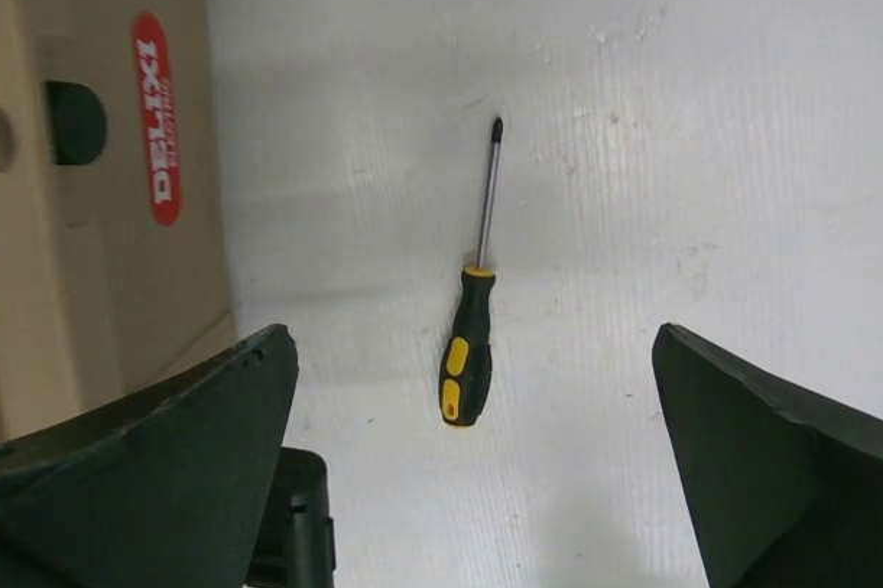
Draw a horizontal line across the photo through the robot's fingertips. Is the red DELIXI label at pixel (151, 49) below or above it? Above.
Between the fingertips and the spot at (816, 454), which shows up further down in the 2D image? The spot at (816, 454).
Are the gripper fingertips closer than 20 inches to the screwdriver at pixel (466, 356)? Yes.
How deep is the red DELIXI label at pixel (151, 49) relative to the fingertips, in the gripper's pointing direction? 0.120 metres.
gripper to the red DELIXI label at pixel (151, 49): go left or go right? Left.
